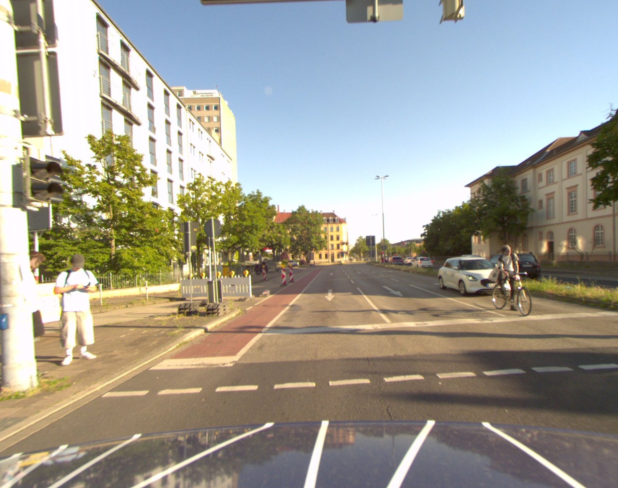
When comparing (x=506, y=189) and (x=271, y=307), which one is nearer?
(x=271, y=307)

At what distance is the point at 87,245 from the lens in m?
16.1

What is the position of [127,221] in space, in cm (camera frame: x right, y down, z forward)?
(-977, -113, 1760)

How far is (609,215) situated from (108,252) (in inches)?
1610

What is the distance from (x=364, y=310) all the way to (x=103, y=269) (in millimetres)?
14331

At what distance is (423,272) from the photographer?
25534mm

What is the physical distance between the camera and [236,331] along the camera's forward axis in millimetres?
8046

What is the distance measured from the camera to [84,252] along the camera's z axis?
15971 mm

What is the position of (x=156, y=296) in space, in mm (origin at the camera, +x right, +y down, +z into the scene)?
(-8400, 2973, 17566)

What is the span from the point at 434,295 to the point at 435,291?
1275mm

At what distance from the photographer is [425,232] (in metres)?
73.5

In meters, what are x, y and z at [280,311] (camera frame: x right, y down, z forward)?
(-0.99, 2.42, 11.05)

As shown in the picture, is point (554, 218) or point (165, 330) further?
point (554, 218)

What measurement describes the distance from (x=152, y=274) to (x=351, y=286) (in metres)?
11.8

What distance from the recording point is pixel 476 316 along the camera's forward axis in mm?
8175

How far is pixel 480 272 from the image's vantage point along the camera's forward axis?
38.2 ft

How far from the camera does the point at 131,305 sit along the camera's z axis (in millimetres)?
14276

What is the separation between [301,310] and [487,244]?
42954 millimetres

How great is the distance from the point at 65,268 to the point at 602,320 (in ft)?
36.0

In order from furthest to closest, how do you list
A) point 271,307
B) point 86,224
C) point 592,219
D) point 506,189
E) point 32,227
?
point 506,189 → point 592,219 → point 86,224 → point 32,227 → point 271,307

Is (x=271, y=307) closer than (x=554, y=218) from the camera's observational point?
Yes

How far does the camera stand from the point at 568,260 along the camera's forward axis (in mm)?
28629

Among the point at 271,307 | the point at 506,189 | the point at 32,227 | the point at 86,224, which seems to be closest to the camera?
the point at 271,307
